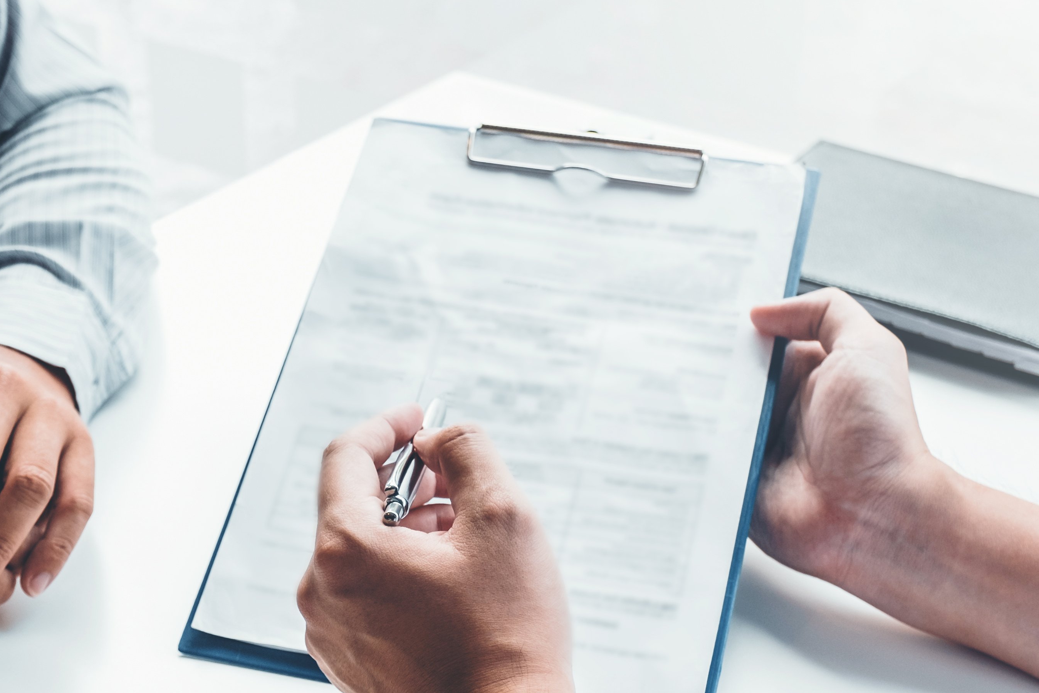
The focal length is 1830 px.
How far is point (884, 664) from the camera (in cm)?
73.8
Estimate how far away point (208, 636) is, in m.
0.745
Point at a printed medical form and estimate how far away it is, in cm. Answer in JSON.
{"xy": [544, 382], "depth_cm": 79.8}
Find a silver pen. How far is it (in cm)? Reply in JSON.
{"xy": [408, 469], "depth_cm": 73.2}
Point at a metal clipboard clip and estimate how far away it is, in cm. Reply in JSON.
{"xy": [586, 157], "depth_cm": 85.5}
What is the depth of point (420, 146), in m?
0.874
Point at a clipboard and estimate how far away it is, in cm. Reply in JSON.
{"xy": [617, 175], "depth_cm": 84.3}
